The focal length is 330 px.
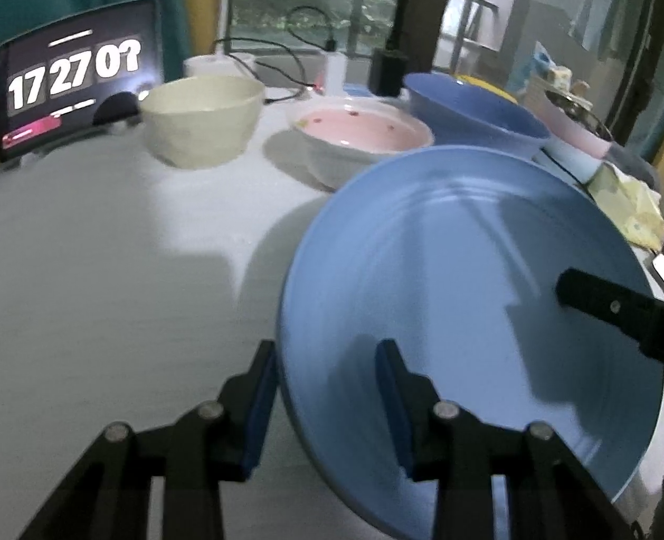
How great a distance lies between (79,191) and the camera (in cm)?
22.7

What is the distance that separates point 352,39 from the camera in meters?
1.640

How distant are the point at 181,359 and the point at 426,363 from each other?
0.120 metres

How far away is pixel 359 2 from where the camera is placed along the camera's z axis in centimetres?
145.2

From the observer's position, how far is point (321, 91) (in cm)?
37.5

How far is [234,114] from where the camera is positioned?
0.229 metres

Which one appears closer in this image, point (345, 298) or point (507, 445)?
point (507, 445)

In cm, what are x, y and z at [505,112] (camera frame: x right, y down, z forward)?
(21.0, -18.8, 31.5)

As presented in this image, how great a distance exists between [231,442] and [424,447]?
0.046 metres

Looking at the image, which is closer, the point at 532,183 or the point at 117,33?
the point at 532,183

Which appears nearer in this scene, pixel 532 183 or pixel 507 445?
pixel 507 445

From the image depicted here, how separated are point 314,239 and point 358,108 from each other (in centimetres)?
22.3

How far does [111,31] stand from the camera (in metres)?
0.249

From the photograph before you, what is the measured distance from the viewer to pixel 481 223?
16.8 centimetres

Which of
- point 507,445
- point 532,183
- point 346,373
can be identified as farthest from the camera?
point 532,183

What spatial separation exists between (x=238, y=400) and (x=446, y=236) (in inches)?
5.15

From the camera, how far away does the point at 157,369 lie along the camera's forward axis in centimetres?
14.4

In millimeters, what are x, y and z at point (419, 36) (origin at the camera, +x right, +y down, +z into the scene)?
(161, -419, 457)

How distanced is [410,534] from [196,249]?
19.7cm

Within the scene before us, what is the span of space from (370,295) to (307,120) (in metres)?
0.202

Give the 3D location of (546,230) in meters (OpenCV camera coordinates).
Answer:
(0.129, -0.024, 0.163)

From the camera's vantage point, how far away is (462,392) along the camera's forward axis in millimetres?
123

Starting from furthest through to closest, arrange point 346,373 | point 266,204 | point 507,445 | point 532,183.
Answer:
point 266,204
point 532,183
point 346,373
point 507,445
